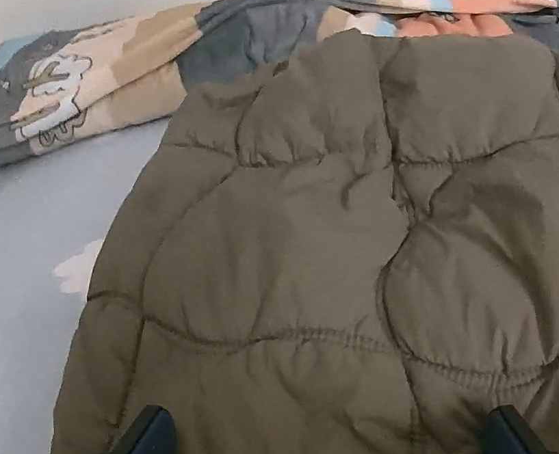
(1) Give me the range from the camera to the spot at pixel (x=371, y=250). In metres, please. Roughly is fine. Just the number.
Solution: 0.15
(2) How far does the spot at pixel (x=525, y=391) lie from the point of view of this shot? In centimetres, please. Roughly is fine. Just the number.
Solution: 10
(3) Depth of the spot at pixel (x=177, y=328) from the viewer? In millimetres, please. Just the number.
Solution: 148
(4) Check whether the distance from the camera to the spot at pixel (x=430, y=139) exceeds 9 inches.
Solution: no
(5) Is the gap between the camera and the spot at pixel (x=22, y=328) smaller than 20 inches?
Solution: yes
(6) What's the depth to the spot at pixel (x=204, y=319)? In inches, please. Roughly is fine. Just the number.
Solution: 6
